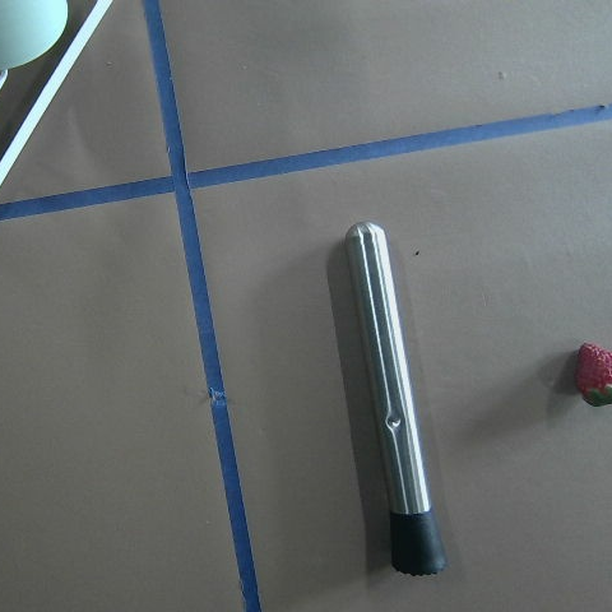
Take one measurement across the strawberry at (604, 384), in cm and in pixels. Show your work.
Real size ≈ 3.3 cm
Edges: (604, 349), (604, 404)
Size in pixels = 404 - 349 = 55 px
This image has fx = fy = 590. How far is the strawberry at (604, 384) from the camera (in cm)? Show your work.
Depth = focal length × real size / size in pixels = 590 × 3.3 / 55 = 35.4 cm
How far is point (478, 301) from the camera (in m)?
0.366
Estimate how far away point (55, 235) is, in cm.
36.2
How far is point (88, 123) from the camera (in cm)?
36.2
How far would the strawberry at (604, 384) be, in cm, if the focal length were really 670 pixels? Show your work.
Depth = focal length × real size / size in pixels = 670 × 3.3 / 55 = 40.2 cm
